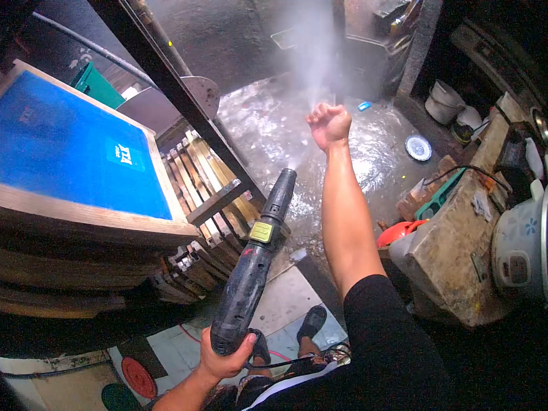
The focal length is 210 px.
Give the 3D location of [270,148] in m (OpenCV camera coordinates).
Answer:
(-0.029, -0.448, 1.606)

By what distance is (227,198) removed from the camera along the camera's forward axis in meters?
0.558

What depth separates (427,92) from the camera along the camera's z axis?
1.036m

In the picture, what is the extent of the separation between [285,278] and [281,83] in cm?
169.1

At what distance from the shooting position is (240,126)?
174.3cm

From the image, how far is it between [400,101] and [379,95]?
181mm

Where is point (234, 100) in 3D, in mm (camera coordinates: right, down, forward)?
(-409, -1064, 1926)

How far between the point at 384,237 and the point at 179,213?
1004mm

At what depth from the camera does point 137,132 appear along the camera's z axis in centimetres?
56.4

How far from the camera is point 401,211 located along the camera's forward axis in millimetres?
1065

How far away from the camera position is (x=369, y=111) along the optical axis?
57.65 inches

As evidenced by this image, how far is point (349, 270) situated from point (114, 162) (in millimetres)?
531

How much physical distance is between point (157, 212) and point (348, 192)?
0.407 metres

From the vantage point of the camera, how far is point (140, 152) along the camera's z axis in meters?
0.515

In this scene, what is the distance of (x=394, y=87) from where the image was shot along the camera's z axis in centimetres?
122.2

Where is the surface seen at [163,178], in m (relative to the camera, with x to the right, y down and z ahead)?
(-0.318, -0.078, 0.542)

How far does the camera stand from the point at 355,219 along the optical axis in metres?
0.312

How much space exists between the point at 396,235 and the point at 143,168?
108.2 centimetres
